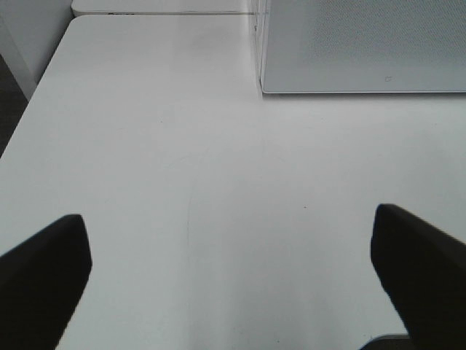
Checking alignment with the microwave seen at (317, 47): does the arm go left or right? Right, judging by the image.
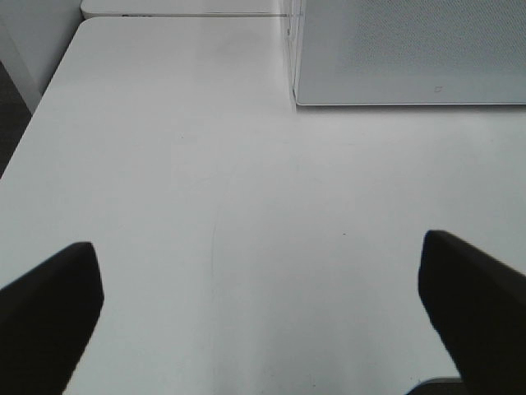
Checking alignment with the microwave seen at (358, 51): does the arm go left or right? Right, judging by the image.
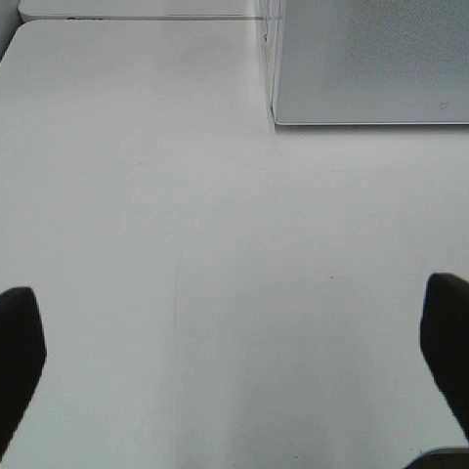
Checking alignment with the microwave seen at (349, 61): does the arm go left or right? Right, judging by the image.
